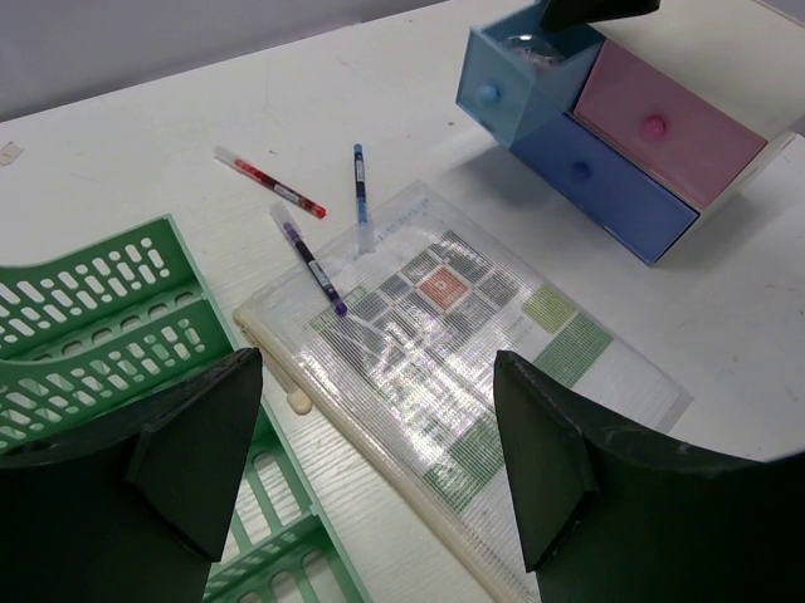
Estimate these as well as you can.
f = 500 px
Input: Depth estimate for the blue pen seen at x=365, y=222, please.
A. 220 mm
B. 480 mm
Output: B. 480 mm
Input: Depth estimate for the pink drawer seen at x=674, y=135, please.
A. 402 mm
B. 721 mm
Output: A. 402 mm
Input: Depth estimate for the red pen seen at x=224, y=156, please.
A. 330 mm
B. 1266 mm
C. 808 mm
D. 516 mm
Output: D. 516 mm
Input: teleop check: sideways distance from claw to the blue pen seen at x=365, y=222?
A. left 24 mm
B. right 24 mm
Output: A. left 24 mm
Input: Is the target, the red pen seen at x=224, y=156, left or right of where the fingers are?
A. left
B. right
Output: A. left
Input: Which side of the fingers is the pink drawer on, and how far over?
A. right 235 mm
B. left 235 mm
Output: A. right 235 mm
